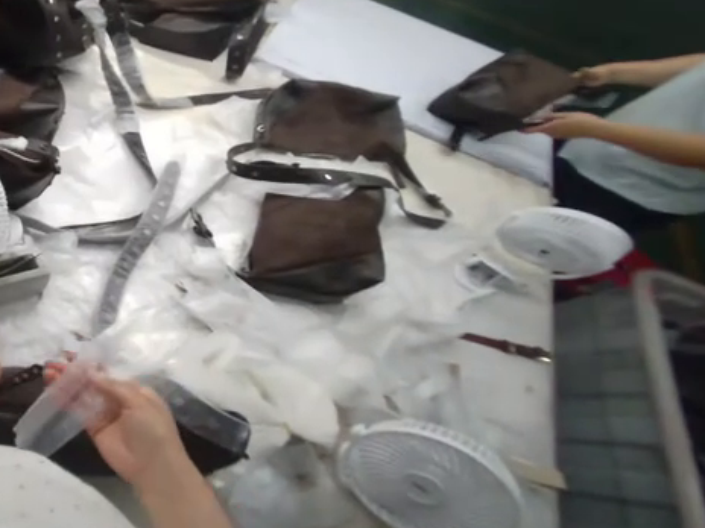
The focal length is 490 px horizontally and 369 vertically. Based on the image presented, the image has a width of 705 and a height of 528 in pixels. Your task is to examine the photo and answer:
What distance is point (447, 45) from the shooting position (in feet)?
5.39

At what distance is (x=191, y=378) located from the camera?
687 mm

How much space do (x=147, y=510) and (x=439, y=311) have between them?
72.2 centimetres

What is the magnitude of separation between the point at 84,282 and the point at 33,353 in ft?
0.51

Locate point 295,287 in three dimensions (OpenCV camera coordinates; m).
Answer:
(-0.076, 0.051, 0.843)

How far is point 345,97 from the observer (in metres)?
1.15

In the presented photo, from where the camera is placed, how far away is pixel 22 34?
67.6 centimetres

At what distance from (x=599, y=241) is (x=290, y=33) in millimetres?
890

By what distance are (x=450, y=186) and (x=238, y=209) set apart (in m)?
0.56

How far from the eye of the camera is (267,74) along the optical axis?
1165mm

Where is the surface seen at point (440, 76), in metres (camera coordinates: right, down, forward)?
(0.210, -0.645, 1.526)

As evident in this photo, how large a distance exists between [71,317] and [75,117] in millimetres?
536

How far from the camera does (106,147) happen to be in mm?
820

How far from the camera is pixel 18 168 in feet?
1.77

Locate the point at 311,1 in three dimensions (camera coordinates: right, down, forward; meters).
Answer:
(-0.076, -0.993, 1.485)

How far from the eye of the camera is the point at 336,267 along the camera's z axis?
0.86 meters

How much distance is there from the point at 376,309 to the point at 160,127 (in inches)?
22.21

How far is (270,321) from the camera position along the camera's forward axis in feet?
2.64
